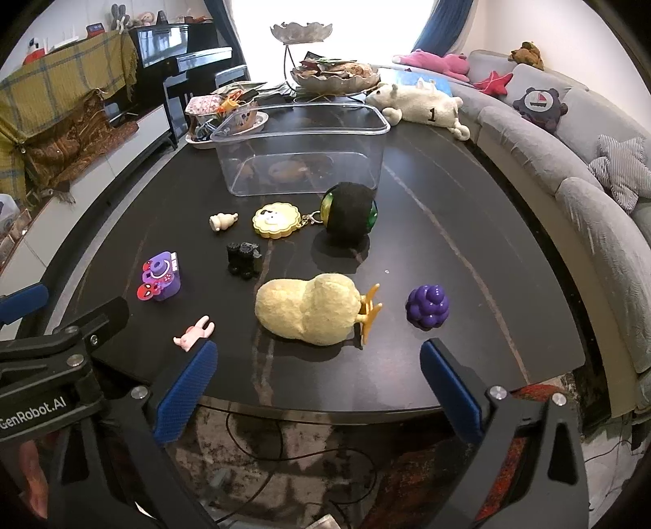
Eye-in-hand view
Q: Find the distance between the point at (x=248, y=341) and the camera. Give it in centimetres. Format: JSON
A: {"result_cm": 20.3}
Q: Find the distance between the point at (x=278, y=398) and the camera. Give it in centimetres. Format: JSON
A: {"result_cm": 17.1}
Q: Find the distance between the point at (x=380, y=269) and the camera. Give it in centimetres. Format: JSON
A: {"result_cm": 24.8}
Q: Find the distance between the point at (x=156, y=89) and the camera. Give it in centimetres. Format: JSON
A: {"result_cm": 115.5}
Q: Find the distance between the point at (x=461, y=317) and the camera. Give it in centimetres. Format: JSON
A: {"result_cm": 20.8}
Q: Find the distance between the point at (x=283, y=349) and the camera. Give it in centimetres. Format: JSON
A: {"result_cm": 19.8}
